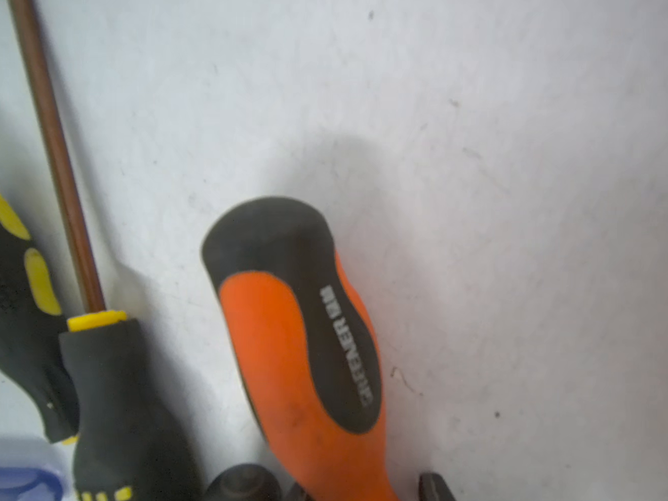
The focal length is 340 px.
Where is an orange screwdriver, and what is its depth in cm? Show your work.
Location: (296, 354)
Endpoints: (260, 426), (383, 385)
Size in the image = sqrt((383 - 260)**2 + (426 - 385)**2) = 130 px
True size ~ 2.6 cm
Depth = focal length * true size / size in the image = 340 * 2.6 / 130 = 6.8 cm
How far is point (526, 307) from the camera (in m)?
0.08
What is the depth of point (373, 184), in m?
0.08
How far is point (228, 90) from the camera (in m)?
0.08
